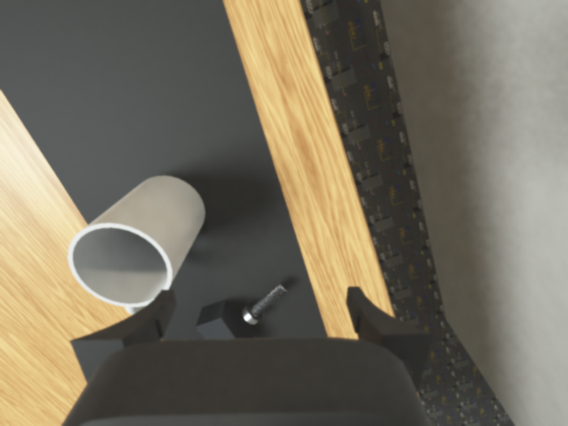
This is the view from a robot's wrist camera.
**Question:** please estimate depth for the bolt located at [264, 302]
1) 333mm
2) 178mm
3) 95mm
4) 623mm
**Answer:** 1

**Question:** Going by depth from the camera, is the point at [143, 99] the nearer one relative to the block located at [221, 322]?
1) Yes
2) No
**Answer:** 1

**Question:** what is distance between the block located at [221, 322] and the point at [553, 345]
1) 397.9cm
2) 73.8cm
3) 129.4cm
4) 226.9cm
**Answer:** 2

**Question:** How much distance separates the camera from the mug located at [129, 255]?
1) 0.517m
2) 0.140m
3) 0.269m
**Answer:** 3

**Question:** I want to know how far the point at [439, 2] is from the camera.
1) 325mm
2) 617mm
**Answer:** 2

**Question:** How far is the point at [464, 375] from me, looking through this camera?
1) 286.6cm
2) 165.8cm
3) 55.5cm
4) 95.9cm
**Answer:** 2

